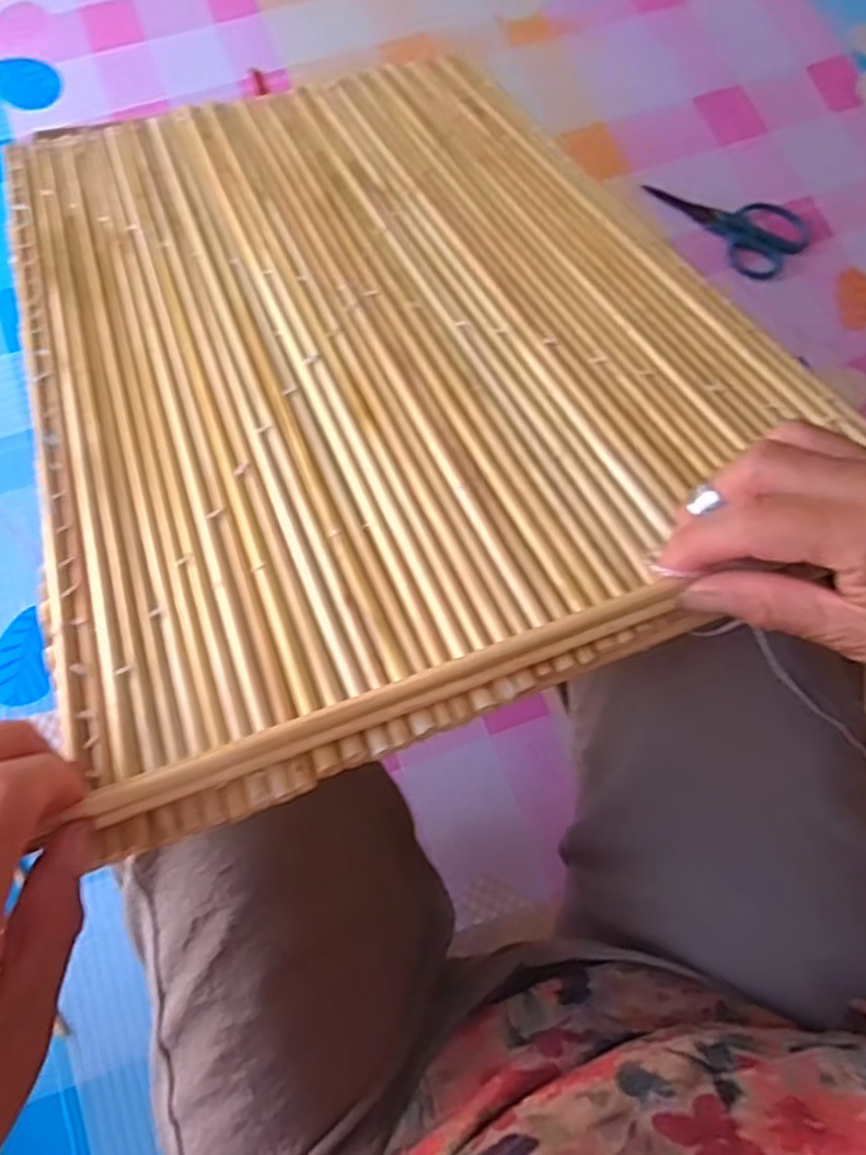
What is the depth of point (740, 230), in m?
0.823
